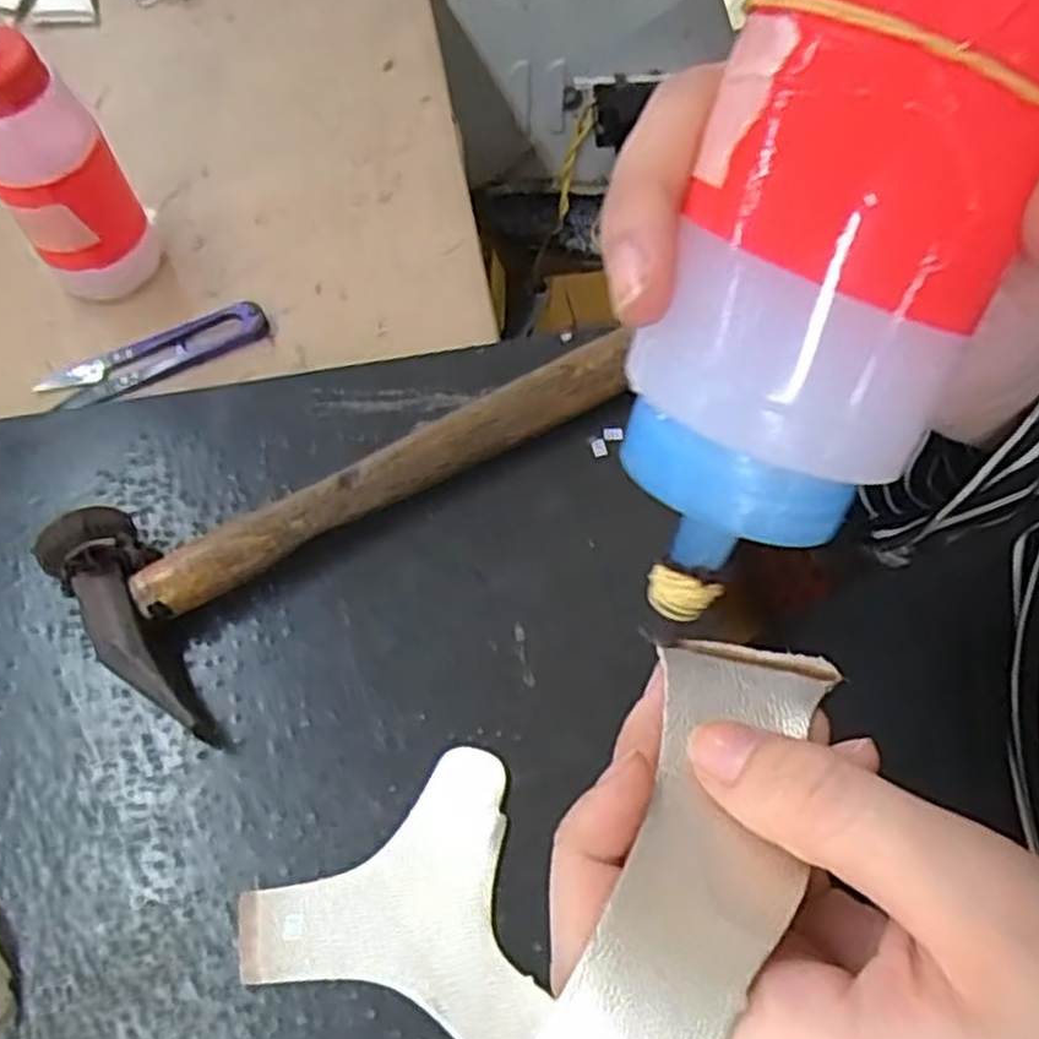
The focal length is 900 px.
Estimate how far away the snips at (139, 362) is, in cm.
40.8
